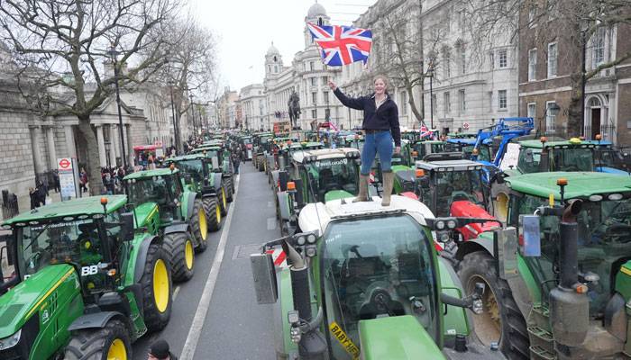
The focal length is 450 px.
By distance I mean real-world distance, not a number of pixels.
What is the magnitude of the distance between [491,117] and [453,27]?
8.87 metres

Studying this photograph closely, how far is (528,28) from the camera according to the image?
52.3 feet

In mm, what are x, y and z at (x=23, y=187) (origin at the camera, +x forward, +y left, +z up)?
(24750, 15873, -417)

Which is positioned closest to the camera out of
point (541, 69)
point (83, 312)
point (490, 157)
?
point (83, 312)

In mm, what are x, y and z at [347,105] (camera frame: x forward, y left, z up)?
(6270, -441, 1025)

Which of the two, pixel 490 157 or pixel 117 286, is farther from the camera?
pixel 490 157

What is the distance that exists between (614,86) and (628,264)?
83.5ft

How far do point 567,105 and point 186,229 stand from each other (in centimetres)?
2674

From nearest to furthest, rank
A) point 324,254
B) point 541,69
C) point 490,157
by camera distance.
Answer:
point 324,254 < point 490,157 < point 541,69

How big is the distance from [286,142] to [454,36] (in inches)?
925

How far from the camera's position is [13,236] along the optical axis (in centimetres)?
635

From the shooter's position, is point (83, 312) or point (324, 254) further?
point (83, 312)

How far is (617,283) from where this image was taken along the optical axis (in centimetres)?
470

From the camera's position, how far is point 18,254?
20.8 feet

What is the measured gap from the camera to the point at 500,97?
1490 inches

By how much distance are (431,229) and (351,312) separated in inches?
42.1

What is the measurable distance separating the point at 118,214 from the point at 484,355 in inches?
236

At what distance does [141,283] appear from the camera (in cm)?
708

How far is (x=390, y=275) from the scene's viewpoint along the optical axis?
4148 mm

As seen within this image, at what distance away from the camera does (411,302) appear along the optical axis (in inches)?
164

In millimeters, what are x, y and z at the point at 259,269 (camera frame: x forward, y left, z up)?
(3758, 466, -741)

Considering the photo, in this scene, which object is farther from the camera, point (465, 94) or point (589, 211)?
point (465, 94)

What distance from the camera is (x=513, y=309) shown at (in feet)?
17.1
